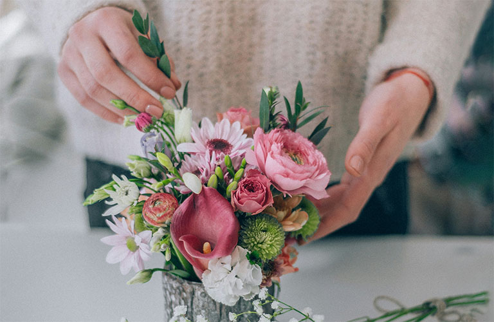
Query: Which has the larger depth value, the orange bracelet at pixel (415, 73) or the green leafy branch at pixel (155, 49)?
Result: The orange bracelet lies farther out.
